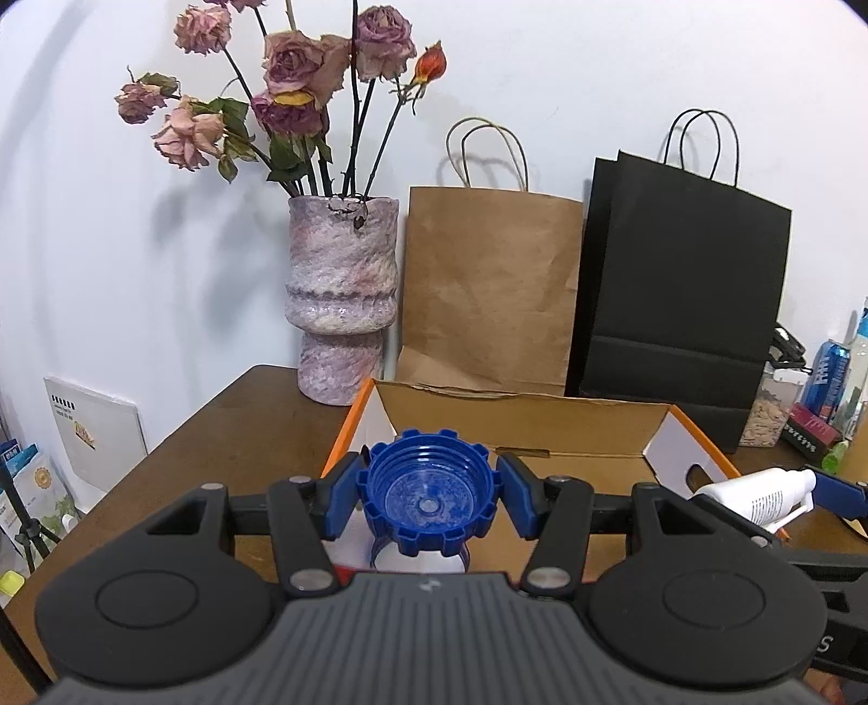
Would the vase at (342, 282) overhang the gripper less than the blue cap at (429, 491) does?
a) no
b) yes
a
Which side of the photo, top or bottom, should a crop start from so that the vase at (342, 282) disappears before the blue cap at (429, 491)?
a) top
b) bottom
a
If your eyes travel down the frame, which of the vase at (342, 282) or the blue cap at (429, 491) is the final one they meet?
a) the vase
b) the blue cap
b
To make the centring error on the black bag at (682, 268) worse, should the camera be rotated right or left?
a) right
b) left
b
